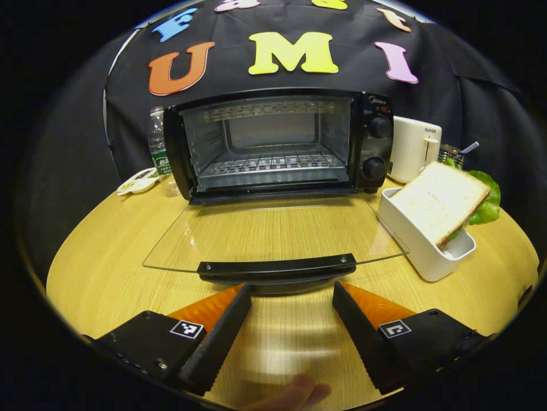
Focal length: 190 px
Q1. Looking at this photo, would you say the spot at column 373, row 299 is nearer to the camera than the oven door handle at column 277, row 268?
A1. yes

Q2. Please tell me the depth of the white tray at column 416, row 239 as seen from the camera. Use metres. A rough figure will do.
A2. 0.14 metres

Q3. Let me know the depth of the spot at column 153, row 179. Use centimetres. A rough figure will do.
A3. 43 centimetres

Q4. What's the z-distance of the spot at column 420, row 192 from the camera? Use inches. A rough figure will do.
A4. 7 inches

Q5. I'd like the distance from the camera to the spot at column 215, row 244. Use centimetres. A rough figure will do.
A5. 23 centimetres

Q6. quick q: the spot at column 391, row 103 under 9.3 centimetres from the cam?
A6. no

